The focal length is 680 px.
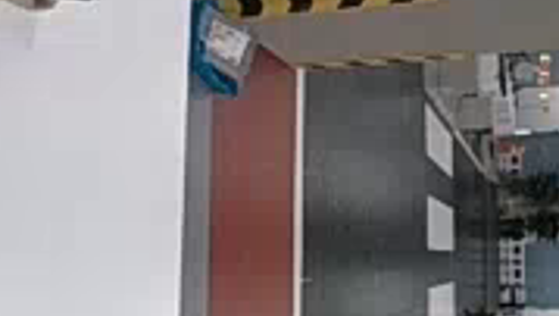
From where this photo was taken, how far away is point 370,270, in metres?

4.52 m

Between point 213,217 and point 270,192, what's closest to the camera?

point 213,217

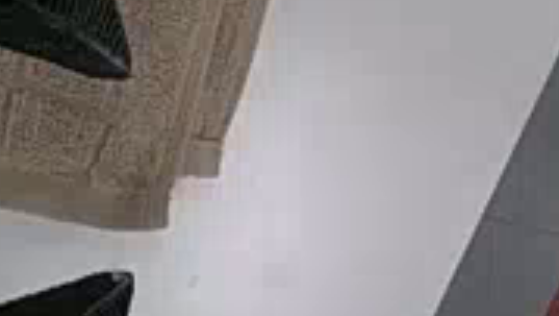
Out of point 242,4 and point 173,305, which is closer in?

point 242,4

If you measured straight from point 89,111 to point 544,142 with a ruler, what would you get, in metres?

1.62 m

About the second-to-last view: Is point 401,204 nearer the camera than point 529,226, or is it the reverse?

point 401,204

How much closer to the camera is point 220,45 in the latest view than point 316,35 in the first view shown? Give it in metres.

2.49 m

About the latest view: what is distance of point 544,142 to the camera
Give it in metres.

1.67 m

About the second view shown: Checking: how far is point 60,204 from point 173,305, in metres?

0.09 m

